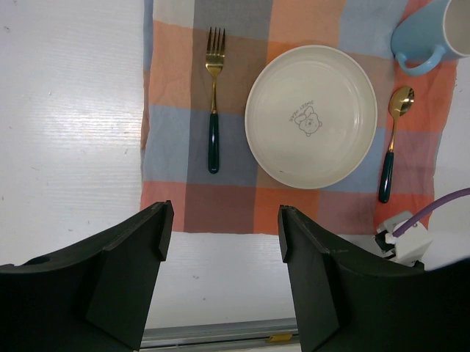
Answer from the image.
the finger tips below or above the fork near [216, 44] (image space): below
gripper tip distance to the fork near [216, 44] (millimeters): 294
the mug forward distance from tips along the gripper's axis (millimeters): 276
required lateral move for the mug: right
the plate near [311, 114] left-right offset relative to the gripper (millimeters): right: 115
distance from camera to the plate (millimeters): 421
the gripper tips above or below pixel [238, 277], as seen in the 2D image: above
